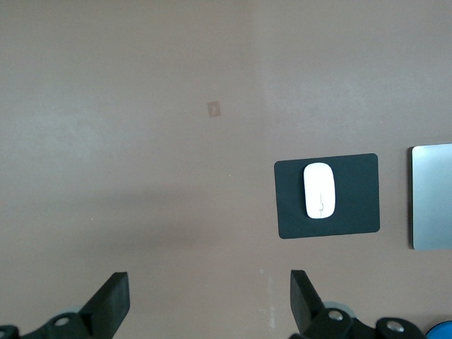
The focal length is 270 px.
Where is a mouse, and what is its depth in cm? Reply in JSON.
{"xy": [318, 174], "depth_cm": 53.8}
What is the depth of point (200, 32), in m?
0.530
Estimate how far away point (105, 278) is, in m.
0.595
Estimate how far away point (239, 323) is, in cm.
59.3
